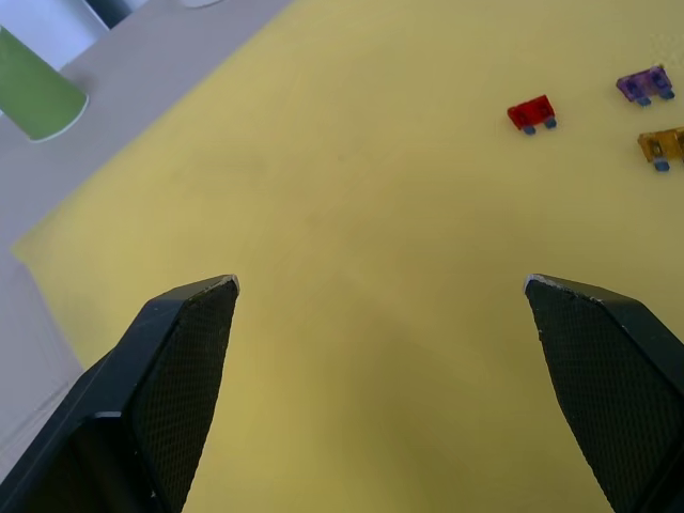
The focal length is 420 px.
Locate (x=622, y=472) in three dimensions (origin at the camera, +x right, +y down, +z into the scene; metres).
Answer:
(0.045, 0.036, 0.067)

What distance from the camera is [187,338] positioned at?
71mm

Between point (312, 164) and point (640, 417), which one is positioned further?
point (312, 164)

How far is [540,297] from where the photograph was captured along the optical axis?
0.096 m

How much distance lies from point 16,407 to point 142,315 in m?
0.218

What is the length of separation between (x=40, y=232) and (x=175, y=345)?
29.9cm

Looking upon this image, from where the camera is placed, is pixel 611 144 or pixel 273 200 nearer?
pixel 611 144

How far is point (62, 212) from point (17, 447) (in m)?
0.162

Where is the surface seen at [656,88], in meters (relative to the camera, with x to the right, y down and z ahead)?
(0.132, -0.070, 0.176)

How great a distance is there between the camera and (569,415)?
0.083 metres

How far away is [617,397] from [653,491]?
0.013 m

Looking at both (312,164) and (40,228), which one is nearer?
(312,164)

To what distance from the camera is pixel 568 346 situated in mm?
84

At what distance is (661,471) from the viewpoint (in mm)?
60

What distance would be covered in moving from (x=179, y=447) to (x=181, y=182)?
226mm

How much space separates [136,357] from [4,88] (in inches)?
16.09

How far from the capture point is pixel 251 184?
0.238 m

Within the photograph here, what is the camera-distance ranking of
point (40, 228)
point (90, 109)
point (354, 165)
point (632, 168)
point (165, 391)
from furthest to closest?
point (90, 109) > point (40, 228) > point (354, 165) > point (632, 168) > point (165, 391)

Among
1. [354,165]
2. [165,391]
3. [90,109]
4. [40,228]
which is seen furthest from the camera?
[90,109]

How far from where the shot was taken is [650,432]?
0.200ft

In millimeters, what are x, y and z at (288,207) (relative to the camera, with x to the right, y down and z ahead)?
(-28, -23, 217)

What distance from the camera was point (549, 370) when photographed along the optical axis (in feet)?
0.300

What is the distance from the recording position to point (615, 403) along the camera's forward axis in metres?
0.069
